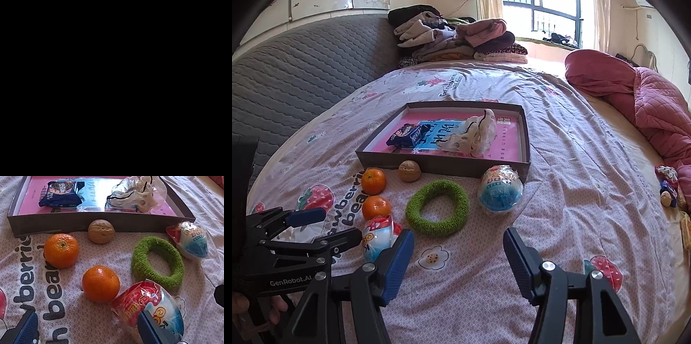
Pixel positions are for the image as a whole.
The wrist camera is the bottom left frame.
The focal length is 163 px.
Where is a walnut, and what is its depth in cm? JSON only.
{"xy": [101, 231], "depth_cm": 19.8}
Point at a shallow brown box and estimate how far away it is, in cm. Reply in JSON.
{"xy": [65, 223], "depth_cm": 21.1}
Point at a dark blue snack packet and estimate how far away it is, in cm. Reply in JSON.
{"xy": [61, 193], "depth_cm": 23.3}
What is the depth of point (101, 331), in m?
0.154
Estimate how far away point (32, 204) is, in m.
0.249
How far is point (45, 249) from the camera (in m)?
0.175
